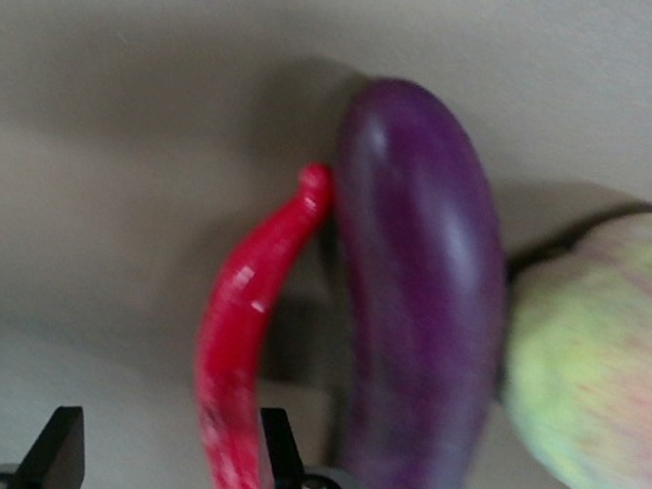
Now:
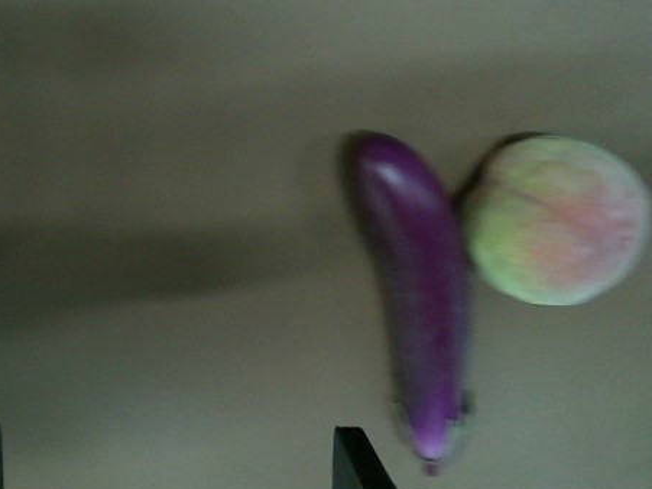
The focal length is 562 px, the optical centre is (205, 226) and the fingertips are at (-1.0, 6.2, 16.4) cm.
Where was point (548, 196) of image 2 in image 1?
out of view
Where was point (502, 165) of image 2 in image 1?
[618, 236]
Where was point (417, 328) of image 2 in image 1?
[373, 447]
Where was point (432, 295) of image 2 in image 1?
[414, 405]
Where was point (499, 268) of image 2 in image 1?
[553, 405]
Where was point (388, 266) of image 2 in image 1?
[349, 326]
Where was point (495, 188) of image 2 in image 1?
[596, 265]
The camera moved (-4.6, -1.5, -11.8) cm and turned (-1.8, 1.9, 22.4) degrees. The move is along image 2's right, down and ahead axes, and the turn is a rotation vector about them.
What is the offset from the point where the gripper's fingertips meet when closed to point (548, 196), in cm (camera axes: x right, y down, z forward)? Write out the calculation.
In image 1: out of view, so can't triangulate
Depth by eye ≈ 24.5 cm
Right of the camera = (x - centre x) * depth / focal length = (548 - 205) * 24.5 / 562 = 15.0 cm
Down from the camera = (y - centre y) * depth / focal length = (196 - 226) * 24.5 / 562 = -1.3 cm
From the fingertips = (right, down, depth) - fingertips = (15.0, -1.3, 24.5) - (-1.0, 6.2, 16.4) = (16.0, -7.5, 8.1) cm
Between the fingers? no
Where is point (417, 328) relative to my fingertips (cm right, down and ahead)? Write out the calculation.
In image 1: (373, 447)
Lens distortion: small
Without the rotation = (373, 447) rotated by (1.8, -1.9, -22.4) degrees = (418, 350)
Disparity in y = 350 - 328 = 22 px
Pixels from centre = 350 - 226 = 124 px
Depth = (focal length * move down - pixels from centre * move ahead) / disparity = (562 * (-1.5) - 124 * (-11.8)) / 22 = (-843 - (-1463.2)) / 22 = 620.2 / 22 = 28.2 cm
Right of the camera = (x - centre x) * depth / focal length = (417 - 205) * 28.2 / 562 = 10.6 cm
Down from the camera = (y - centre y) * depth / focal length = (328 - 226) * 28.2 / 562 = 5.1 cm
From the fingertips = (right, down, depth) - fingertips = (10.6, 5.1, 28.2) - (-1.0, 6.2, 16.4) = (11.6, -1.1, 11.8) cm
Between the fingers? no
